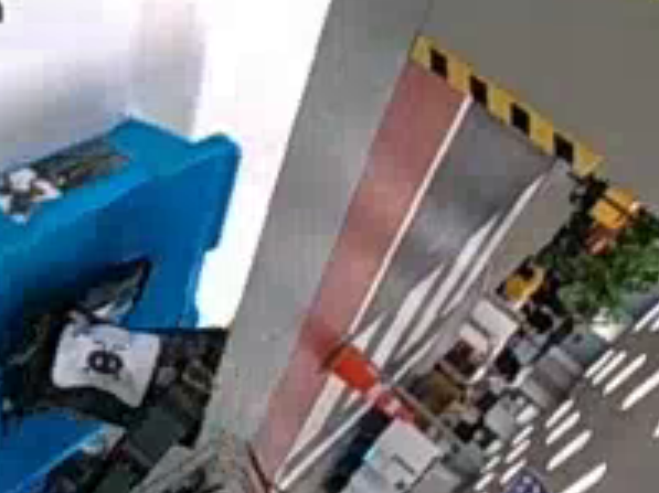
- Is the spot at (647,1) or the spot at (71,445) the nearer one?
- the spot at (71,445)
- Compared with the spot at (147,312), is the spot at (316,137) farther from the camera? Write 1 for yes and 0 for no.
- 1
- Can you tell me which is farther away, the spot at (279,263) or the spot at (488,11)?
- the spot at (279,263)
- depth from camera for the spot at (359,94)
Use metres.
- 2.72 m
- Measure the straight-line distance from the spot at (316,137) to the spot at (488,11). Use metres.
- 0.72 m
